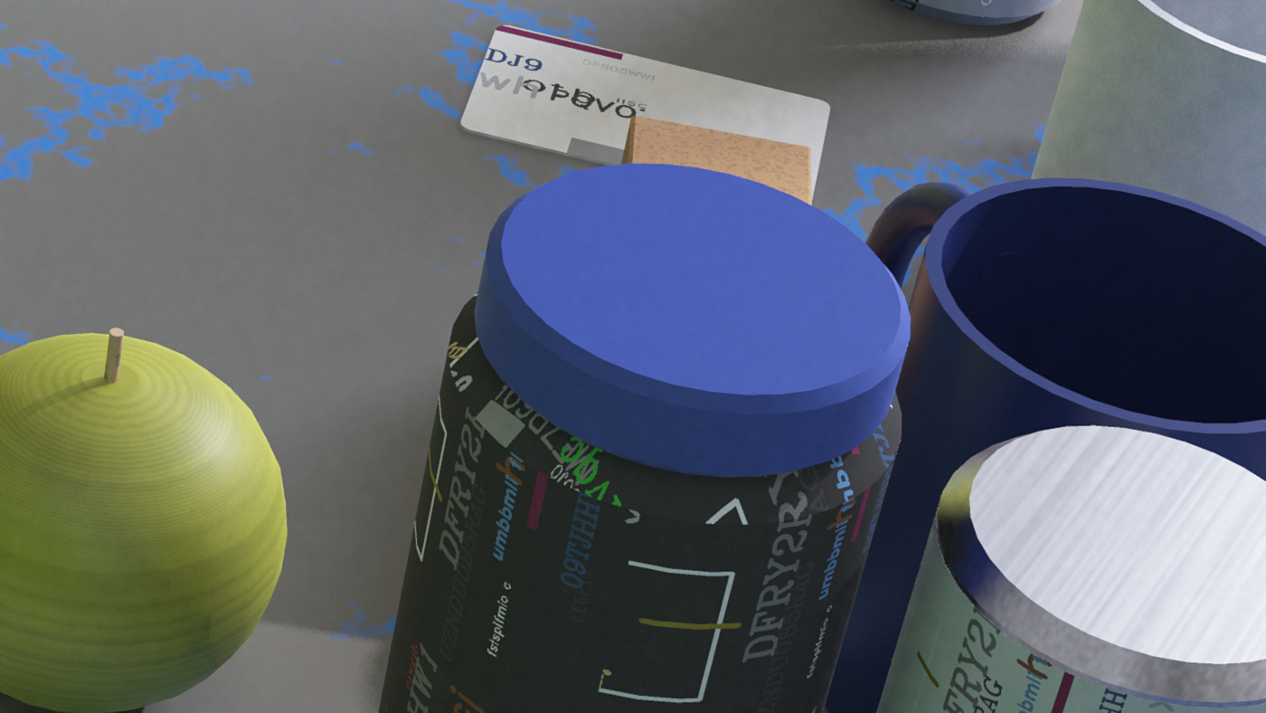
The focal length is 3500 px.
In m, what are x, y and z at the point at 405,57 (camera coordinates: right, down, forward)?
(-0.056, -0.073, 0.857)

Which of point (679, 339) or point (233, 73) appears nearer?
point (679, 339)

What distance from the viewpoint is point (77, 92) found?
815 millimetres

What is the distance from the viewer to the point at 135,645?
1.994 feet

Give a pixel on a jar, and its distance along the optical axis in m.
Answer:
[652,455], 0.507 m

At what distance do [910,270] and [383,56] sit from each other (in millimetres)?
141

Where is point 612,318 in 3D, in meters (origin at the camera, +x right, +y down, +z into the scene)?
(-0.003, -0.006, 0.513)

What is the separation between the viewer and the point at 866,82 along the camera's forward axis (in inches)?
35.02

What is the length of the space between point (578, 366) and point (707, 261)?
0.119 ft

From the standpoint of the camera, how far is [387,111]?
2.736 ft

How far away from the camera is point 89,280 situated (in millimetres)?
753

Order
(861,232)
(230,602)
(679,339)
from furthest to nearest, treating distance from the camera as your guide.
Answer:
(861,232) → (230,602) → (679,339)

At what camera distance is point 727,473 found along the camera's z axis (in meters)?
0.509

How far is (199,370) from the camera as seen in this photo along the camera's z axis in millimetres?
631

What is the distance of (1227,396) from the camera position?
68.4 centimetres

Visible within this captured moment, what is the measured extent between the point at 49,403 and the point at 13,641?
0.042 meters

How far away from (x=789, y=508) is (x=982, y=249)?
167mm

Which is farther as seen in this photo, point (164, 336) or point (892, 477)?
point (164, 336)
